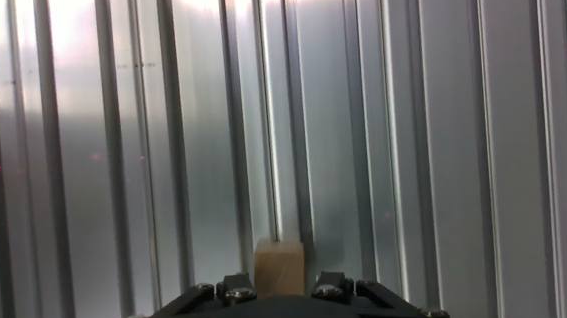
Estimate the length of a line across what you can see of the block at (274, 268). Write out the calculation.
Actual size ≈ 2.9 cm
Edges: (255, 268), (304, 268)
Size in pixels = 304 − 255 = 49 px
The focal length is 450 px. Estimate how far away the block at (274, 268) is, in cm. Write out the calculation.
Depth = focal length × actual size ÷ size in pixels = 450 × 2.9 ÷ 49 = 26.6 cm
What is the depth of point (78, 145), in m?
0.296
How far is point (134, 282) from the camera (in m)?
0.298
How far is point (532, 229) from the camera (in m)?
0.294
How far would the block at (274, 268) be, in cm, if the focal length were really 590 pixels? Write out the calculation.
Depth = focal length × actual size ÷ size in pixels = 590 × 2.9 ÷ 49 = 34.9 cm
